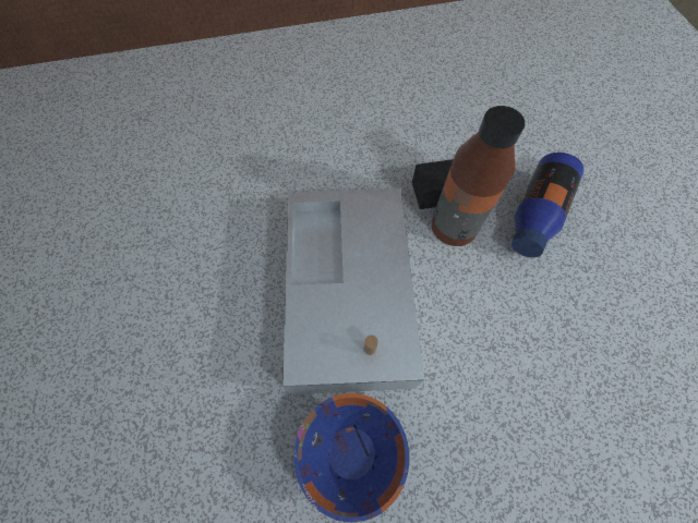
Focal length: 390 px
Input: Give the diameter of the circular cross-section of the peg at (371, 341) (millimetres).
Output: 10
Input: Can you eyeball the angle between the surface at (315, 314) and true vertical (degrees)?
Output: 90
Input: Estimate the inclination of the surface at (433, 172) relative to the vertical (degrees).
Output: 90
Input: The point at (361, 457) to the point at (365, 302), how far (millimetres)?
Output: 127
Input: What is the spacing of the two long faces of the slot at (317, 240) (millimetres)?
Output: 45
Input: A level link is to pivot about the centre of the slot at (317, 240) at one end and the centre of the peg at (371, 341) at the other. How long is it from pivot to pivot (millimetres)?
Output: 110
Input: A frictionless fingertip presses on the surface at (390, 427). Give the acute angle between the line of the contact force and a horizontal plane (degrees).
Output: 27
